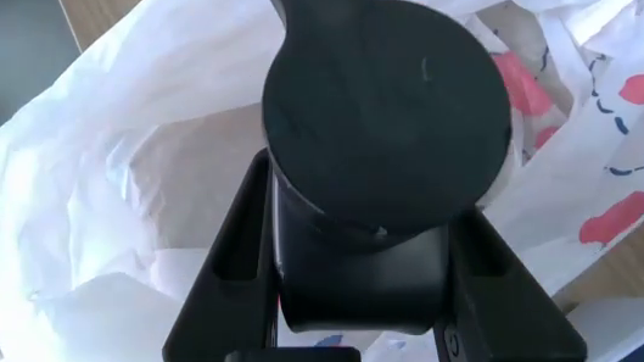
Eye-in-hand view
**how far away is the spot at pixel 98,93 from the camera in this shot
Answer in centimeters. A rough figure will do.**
19 centimeters or so.

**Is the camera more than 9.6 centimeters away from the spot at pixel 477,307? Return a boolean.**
false

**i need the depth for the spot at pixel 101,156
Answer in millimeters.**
Depth: 207 millimeters.

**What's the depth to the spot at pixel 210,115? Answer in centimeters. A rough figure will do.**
It's about 24 centimeters away.

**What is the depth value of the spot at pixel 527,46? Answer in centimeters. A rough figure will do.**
The camera is 21 centimeters from the spot at pixel 527,46.

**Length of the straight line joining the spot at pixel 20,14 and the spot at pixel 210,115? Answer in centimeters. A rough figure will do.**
Roughly 152 centimeters in a straight line.

